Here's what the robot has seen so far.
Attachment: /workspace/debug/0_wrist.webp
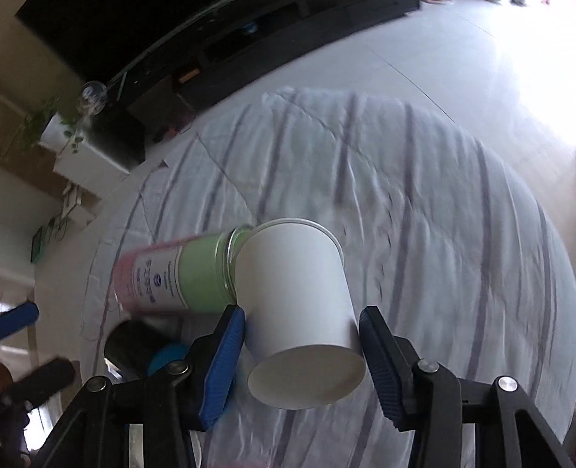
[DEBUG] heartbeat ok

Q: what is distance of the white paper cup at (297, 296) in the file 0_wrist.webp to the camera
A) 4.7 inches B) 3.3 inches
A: A) 4.7 inches
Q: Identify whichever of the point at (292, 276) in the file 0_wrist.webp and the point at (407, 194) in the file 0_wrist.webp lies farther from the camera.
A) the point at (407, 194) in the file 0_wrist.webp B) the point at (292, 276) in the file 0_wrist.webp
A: A) the point at (407, 194) in the file 0_wrist.webp
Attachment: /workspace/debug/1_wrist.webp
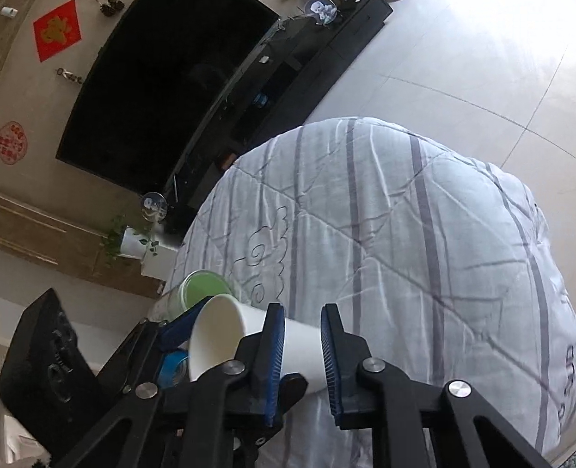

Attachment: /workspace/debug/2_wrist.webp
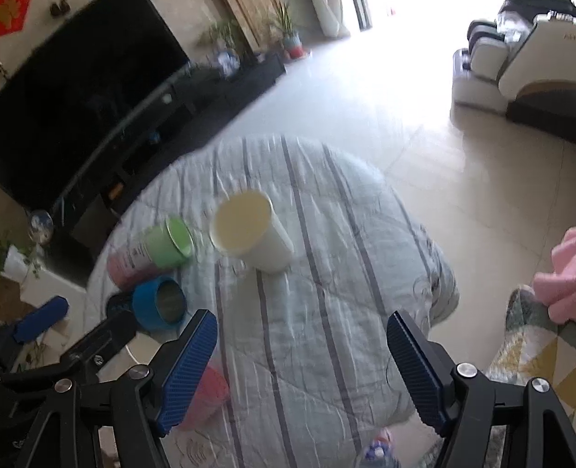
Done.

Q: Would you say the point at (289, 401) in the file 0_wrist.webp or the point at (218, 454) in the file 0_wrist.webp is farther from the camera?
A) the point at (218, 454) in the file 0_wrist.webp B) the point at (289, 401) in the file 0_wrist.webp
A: A) the point at (218, 454) in the file 0_wrist.webp
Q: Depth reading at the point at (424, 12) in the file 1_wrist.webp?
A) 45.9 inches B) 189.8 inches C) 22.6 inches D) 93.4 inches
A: A) 45.9 inches
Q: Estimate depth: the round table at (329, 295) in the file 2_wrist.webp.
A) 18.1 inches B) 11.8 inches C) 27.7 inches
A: B) 11.8 inches
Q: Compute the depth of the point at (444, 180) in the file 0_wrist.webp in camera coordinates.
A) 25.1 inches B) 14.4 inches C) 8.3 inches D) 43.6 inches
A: C) 8.3 inches
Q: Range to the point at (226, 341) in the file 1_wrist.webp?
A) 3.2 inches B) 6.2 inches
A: B) 6.2 inches
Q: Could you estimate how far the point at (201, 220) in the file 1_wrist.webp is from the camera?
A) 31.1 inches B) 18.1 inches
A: B) 18.1 inches
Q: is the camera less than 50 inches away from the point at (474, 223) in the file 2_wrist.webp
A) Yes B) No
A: A) Yes
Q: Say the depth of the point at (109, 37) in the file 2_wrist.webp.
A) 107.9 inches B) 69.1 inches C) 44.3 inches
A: C) 44.3 inches
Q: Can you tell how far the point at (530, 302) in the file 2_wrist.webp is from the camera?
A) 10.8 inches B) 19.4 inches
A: B) 19.4 inches
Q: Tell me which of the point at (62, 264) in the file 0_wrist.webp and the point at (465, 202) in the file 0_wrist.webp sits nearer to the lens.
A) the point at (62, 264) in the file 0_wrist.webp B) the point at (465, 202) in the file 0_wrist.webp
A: B) the point at (465, 202) in the file 0_wrist.webp
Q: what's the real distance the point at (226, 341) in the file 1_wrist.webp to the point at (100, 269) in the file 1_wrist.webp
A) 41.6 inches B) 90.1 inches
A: B) 90.1 inches
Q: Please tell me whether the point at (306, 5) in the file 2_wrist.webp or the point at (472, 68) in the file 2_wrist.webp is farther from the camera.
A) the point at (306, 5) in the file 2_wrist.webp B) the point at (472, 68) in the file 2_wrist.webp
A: A) the point at (306, 5) in the file 2_wrist.webp
